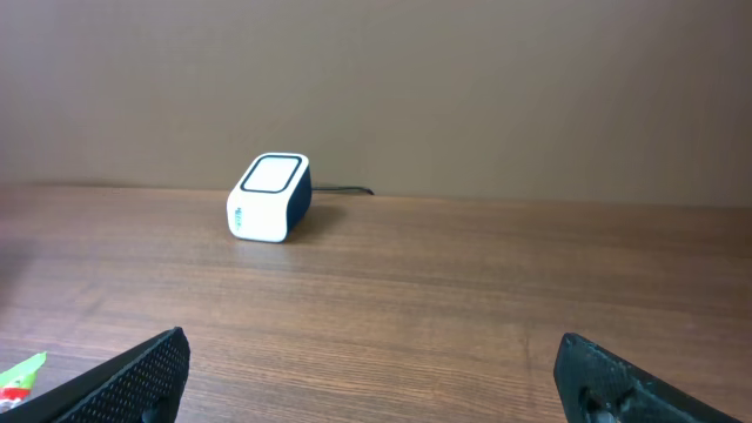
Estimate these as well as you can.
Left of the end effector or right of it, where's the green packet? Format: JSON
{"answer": "left"}
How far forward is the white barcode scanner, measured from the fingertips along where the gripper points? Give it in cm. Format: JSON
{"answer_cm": 39.1}
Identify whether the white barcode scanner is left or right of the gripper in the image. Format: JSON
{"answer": "left"}
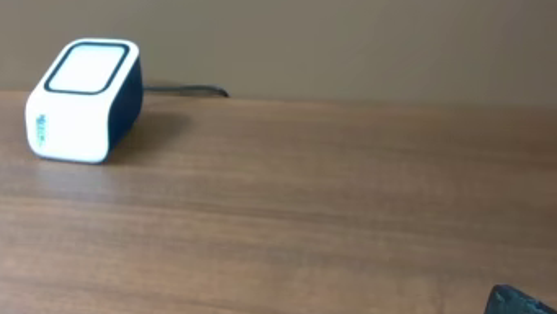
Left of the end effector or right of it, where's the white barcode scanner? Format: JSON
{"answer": "left"}
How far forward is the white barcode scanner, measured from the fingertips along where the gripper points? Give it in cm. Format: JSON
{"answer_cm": 38.9}
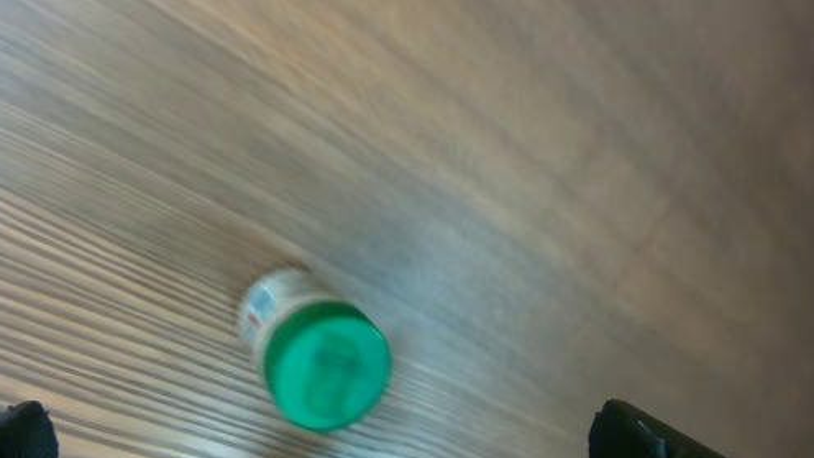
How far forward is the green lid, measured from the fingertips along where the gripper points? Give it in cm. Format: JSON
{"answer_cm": 14.2}
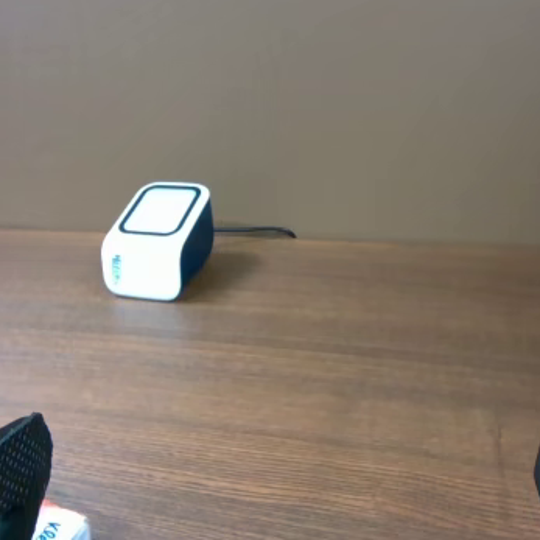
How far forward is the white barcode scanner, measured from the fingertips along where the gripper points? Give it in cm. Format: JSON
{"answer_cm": 39.1}
